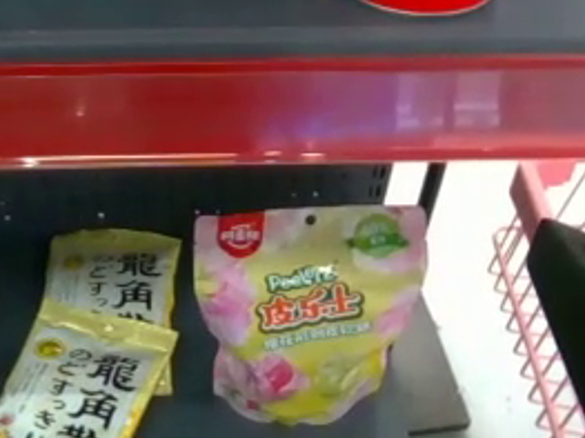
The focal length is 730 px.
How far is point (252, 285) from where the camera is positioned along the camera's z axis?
21.90 inches

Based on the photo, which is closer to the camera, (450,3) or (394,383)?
(450,3)

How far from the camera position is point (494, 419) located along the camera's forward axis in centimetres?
127.6

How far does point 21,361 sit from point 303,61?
1.563ft

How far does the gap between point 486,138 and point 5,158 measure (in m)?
0.193

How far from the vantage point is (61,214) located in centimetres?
75.6

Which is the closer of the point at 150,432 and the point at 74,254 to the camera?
the point at 150,432

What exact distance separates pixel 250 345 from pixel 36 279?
0.271 metres

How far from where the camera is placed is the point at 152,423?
0.636 m

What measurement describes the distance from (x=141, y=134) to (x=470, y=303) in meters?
1.234

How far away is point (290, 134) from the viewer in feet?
0.956

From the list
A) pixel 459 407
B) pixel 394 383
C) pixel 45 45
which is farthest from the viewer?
pixel 459 407

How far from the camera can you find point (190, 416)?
0.649m

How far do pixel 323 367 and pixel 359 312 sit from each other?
6.6cm

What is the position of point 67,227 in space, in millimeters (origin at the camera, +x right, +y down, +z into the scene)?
(-244, 10, 766)

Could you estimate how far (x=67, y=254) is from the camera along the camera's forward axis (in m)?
0.734

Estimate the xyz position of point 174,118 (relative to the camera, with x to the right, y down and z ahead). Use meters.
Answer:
(-0.046, -0.038, 0.279)

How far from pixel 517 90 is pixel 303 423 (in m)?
0.439

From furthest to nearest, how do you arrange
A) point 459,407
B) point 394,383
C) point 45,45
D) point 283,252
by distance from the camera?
point 459,407 > point 394,383 > point 283,252 > point 45,45

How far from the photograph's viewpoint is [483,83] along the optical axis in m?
0.301

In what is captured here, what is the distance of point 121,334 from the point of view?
67.3 cm

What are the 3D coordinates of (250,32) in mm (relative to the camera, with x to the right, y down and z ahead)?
(-17, -71, 283)

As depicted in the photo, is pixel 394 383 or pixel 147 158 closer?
pixel 147 158
